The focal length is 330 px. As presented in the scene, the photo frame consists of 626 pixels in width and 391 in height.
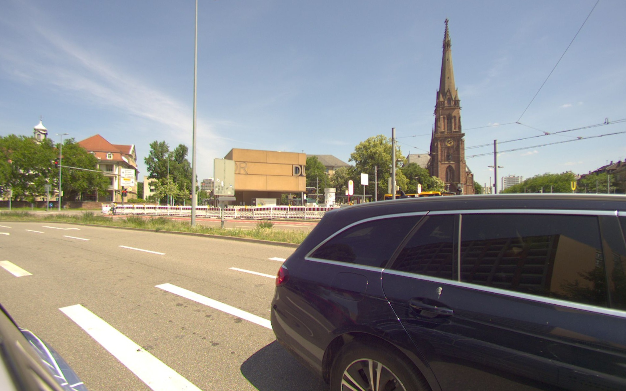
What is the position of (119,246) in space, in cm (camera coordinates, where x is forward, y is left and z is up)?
(1089, 631, -168)

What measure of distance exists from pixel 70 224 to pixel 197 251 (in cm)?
1775

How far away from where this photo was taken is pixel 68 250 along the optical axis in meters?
10.4

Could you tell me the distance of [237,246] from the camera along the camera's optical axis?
34.9 feet

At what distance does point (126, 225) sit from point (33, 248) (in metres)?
8.15

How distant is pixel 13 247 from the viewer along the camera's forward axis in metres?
11.1

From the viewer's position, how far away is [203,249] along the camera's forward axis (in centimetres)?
978

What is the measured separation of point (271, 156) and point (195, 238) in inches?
1060

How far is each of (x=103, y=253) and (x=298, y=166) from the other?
105ft

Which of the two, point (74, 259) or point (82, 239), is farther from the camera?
point (82, 239)

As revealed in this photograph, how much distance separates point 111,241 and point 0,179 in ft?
269

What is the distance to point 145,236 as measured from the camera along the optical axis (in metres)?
14.2

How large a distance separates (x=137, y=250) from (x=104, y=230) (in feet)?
32.4

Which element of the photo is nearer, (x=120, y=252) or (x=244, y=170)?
(x=120, y=252)

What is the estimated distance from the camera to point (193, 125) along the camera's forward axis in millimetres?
16171

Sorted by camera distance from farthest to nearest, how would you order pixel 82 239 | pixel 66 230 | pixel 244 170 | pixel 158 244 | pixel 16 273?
pixel 244 170
pixel 66 230
pixel 82 239
pixel 158 244
pixel 16 273

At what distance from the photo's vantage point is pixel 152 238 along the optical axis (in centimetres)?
1310

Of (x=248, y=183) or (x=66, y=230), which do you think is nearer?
(x=66, y=230)

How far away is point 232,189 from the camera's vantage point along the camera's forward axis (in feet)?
50.1

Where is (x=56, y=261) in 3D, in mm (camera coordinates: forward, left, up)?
(8320, 6433, -1666)

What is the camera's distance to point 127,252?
31.2 feet

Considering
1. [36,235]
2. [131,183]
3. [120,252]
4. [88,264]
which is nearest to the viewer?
[88,264]

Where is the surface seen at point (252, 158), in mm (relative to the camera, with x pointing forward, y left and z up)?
(38309, 6525, 4061)
